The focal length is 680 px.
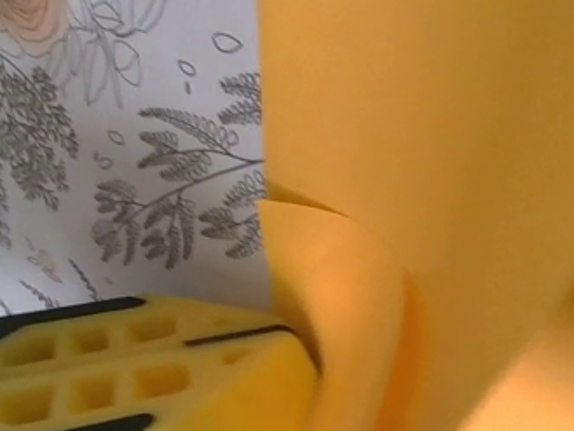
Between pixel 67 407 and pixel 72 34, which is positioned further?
pixel 72 34

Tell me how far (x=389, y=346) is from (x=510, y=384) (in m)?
0.022

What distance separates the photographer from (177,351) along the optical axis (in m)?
0.131

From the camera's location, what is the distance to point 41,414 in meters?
0.122

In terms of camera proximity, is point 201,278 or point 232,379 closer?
point 232,379

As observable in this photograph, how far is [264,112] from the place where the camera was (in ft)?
0.406

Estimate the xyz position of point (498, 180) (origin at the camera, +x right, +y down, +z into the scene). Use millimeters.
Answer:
(26, -4, 83)

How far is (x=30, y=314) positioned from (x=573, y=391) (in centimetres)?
11.3

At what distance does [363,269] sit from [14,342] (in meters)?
0.077

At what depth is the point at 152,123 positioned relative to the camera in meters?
0.149

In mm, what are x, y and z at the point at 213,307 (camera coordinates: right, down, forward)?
(-16, 20, 147)

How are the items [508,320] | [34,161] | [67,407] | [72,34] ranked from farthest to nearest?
[34,161] > [72,34] > [67,407] > [508,320]

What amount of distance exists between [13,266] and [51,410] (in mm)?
130

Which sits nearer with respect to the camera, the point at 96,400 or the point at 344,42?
the point at 344,42

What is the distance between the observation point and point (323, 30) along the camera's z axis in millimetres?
98

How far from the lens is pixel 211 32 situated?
0.413 feet

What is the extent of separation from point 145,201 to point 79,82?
31mm

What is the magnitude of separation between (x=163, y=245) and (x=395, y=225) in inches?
3.16

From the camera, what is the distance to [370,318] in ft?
0.362

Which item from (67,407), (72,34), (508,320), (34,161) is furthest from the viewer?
(34,161)

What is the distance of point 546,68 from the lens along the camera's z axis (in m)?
0.075

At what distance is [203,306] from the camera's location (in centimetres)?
14.8

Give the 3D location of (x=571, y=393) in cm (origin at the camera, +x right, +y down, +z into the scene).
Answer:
(3.9, 2.4, 8.9)
